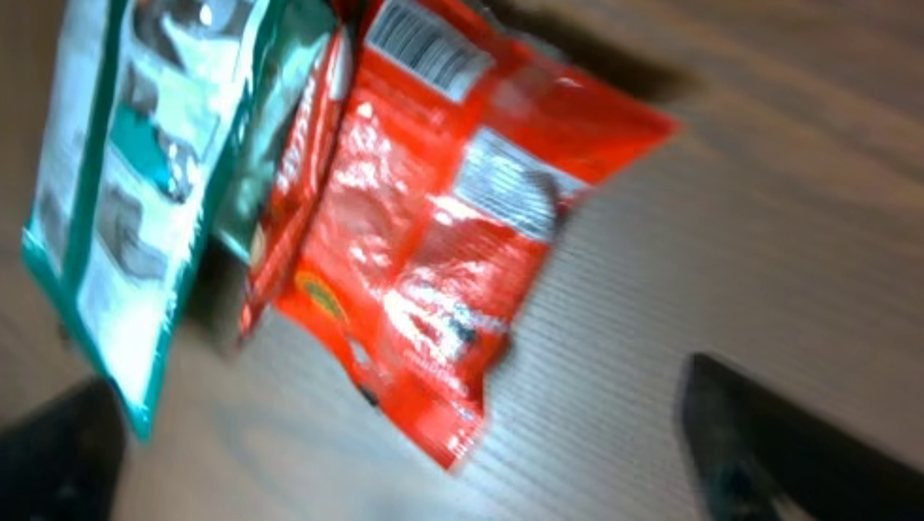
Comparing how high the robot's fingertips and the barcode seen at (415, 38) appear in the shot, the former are lower.
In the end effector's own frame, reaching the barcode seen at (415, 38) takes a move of 0.9cm to the right, 3.4cm up and 13.2cm forward.
